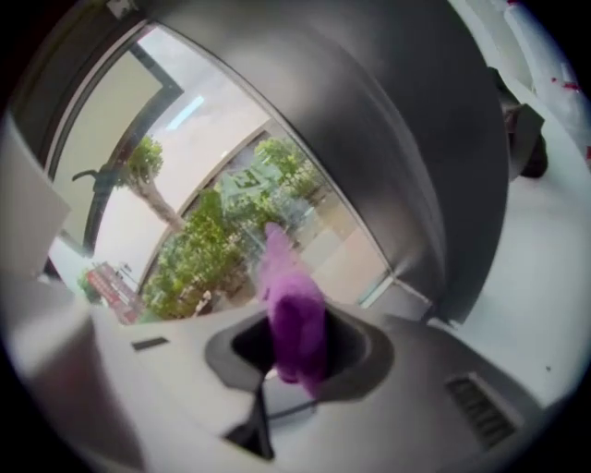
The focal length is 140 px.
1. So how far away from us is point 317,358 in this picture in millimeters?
69 mm
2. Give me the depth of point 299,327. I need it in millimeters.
73 mm
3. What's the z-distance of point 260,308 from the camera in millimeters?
78 mm
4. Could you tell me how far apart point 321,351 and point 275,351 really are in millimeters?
29 mm
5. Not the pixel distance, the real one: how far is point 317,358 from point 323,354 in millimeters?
5 mm
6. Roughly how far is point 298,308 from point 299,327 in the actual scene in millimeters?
14 mm
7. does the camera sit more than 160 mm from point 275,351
no
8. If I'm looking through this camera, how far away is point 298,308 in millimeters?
72 mm
